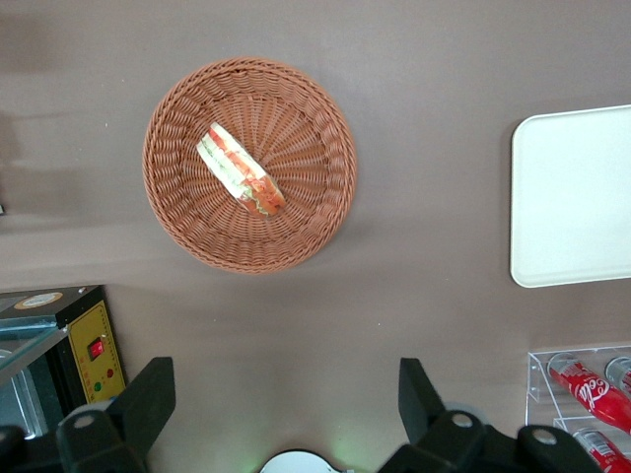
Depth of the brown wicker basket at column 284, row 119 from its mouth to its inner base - 4.8 centimetres
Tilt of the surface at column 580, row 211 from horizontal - 0°
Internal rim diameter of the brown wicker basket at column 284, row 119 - 27.4 centimetres
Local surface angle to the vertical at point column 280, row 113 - 89°
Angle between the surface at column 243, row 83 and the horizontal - 60°
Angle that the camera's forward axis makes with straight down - 14°
